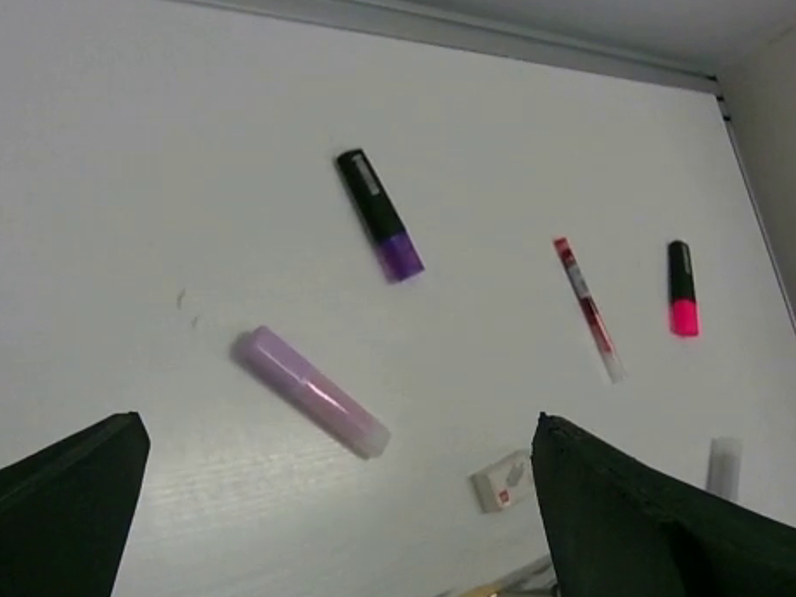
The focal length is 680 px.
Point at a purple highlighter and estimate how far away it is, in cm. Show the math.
Pixel: (400, 262)
Endpoints: (346, 152), (409, 277)
Apparent size = sqrt((409 - 346)^2 + (277 - 152)^2) = 140 px
Actual size ≈ 10.5 cm
Depth = focal length * actual size / apparent size = 680 * 10.5 / 140 = 51.0 cm
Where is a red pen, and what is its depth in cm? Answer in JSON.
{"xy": [616, 371], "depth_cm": 62.4}
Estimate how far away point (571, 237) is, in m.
0.638
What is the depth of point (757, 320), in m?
0.781
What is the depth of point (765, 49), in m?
0.896
